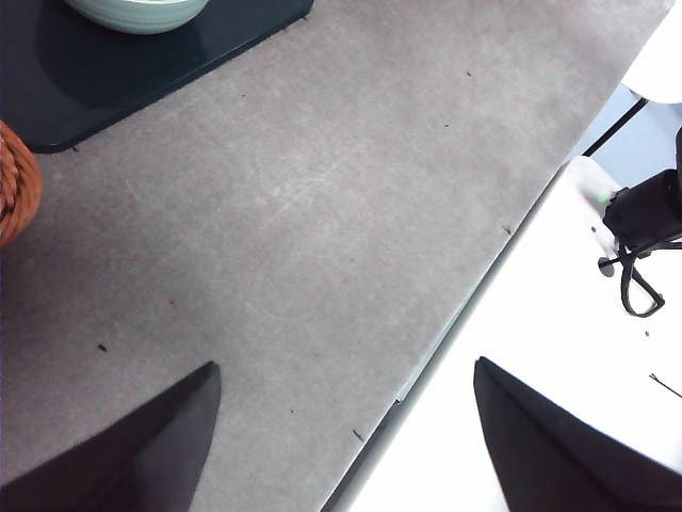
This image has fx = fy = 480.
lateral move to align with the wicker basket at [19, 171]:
left 14.8 centimeters
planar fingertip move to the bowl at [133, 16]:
left 12.9 centimeters, up 10.3 centimeters
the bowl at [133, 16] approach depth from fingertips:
21.6 centimeters
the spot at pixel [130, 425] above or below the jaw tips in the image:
below
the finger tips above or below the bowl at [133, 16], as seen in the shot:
below
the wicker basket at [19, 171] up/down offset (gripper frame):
up 3.1 centimeters
